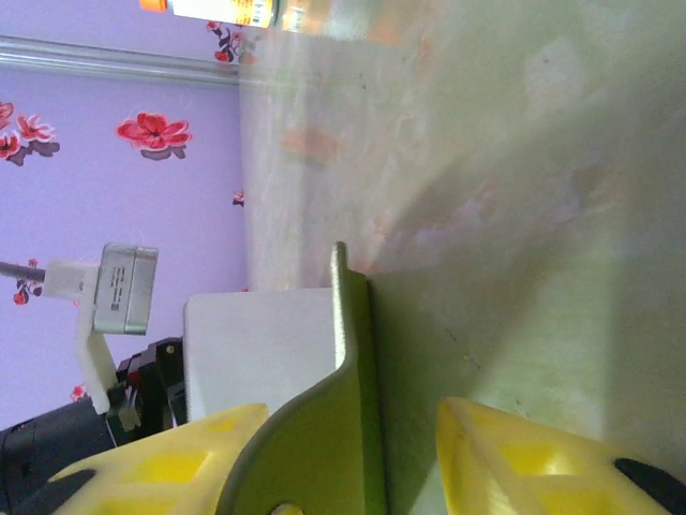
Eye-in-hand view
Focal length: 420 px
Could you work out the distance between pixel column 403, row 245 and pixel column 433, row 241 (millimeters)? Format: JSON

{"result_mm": 20}

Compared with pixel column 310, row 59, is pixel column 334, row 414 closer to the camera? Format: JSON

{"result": true}

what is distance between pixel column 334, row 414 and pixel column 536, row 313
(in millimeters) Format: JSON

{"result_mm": 48}

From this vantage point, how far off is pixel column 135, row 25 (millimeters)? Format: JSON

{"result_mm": 651}

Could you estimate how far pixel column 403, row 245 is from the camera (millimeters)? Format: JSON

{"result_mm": 148}

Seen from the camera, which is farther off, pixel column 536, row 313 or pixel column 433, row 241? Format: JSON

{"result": "pixel column 433, row 241"}

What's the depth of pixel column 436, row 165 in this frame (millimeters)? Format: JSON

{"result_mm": 126}

